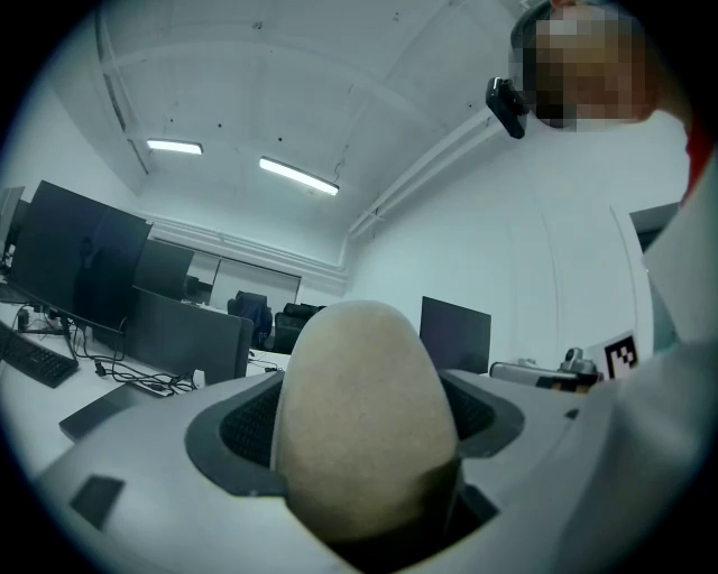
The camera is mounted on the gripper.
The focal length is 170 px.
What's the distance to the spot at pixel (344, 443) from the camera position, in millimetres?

69 millimetres

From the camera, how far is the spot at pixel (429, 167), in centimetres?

162.5 centimetres

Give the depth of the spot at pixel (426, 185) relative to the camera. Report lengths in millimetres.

2084 millimetres

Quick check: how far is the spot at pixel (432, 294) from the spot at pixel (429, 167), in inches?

57.1 inches

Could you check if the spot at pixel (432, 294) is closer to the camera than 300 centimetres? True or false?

true

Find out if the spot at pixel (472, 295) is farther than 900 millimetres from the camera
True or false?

true

